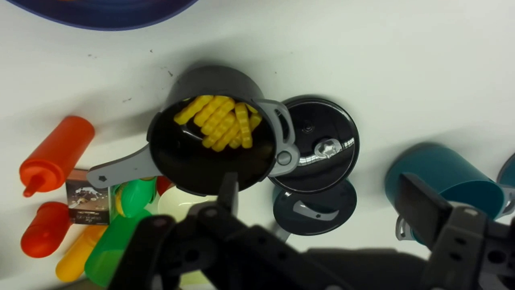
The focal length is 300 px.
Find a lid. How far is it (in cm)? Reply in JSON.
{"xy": [326, 131], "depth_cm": 34.9}
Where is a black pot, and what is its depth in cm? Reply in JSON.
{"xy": [174, 157], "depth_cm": 31.5}
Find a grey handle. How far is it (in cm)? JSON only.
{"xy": [133, 167], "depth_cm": 28.1}
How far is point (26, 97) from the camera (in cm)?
30.6
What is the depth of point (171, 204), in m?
0.361
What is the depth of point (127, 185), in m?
0.338
